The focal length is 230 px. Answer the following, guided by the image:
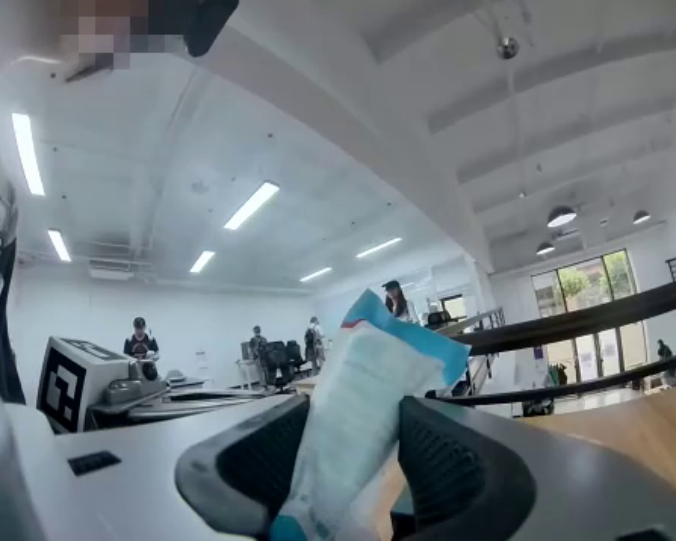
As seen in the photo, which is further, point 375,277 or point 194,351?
point 375,277

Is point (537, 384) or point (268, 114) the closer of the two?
point (268, 114)

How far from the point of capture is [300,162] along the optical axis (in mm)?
3570

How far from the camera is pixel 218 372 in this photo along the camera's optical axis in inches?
219.71

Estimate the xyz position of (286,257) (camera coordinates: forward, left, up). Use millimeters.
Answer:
(7155, 1620, 411)

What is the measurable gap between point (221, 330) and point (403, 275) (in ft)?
17.909

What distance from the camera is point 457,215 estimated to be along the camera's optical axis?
10.903ft

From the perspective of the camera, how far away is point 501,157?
3.585 m

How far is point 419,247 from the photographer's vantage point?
6.100 metres

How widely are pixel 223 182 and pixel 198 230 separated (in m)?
1.784

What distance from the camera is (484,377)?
238.3 cm

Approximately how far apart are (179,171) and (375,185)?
346.5 centimetres

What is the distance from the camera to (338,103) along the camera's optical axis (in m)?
1.086

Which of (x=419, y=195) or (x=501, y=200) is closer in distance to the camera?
(x=419, y=195)

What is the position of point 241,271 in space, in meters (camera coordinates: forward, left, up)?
(6.876, 3.003, 0.000)

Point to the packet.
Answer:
(362, 408)

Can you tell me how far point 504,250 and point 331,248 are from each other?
5.667m

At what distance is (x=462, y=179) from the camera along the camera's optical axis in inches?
160.21
